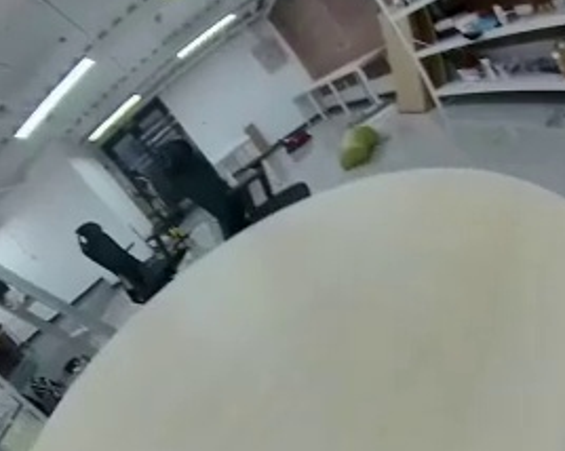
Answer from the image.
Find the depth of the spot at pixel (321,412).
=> 25.6 cm
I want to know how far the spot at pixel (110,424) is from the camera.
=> 37.1 cm
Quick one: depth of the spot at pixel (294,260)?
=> 55.0 cm
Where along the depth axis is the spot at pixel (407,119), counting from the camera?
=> 355.5 cm
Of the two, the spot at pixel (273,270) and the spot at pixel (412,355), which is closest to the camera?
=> The spot at pixel (412,355)
